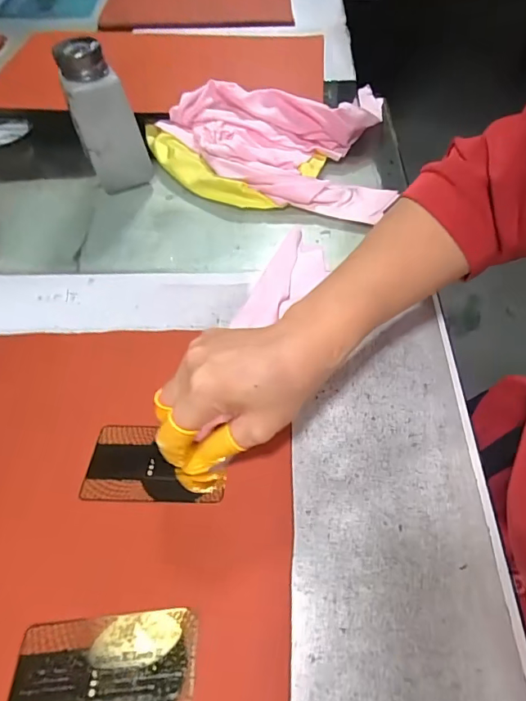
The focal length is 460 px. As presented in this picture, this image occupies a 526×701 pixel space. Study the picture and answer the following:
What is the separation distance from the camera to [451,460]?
29.1 centimetres

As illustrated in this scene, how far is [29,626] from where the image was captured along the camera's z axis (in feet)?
0.86

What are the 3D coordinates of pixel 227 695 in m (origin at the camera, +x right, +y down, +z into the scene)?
(-0.014, 0.166, 0.235)

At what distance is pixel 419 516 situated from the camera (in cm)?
27.3

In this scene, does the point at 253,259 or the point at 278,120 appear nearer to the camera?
the point at 253,259

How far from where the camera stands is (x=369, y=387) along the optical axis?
1.075ft

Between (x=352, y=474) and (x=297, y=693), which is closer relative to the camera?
(x=297, y=693)

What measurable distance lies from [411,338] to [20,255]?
361mm

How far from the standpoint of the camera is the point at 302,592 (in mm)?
259

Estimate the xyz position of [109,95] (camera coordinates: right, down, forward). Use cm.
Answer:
(-13.2, -22.9, 42.0)

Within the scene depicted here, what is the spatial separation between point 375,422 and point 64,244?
1.120ft

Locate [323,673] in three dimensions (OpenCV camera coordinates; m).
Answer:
(0.033, 0.163, 0.238)

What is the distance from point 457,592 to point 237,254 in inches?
12.42

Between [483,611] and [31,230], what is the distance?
1.606 ft

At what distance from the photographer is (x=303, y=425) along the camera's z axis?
0.32 meters

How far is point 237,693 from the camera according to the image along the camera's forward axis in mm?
235

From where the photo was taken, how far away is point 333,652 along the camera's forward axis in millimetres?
242

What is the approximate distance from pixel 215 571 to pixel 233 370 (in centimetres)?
11.1

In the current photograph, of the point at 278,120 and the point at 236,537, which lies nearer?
the point at 236,537

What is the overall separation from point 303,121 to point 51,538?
455 millimetres

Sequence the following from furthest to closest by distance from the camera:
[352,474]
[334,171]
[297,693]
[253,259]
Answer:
[334,171]
[253,259]
[352,474]
[297,693]

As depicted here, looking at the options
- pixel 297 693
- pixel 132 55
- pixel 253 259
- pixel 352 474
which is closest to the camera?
pixel 297 693

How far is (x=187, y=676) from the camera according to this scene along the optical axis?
240 mm
